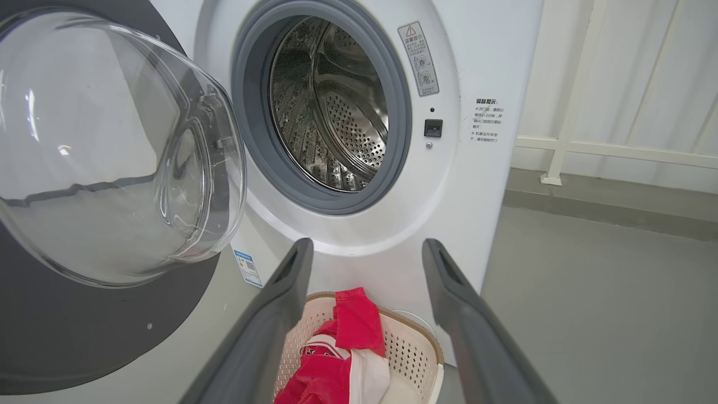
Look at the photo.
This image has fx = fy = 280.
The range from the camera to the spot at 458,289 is 0.078 meters.
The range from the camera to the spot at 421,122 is 0.367 meters.
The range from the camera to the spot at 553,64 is 1.016 meters.
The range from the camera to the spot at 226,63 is 0.474 meters.
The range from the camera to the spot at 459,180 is 0.358 meters.
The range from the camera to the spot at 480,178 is 0.343 meters.
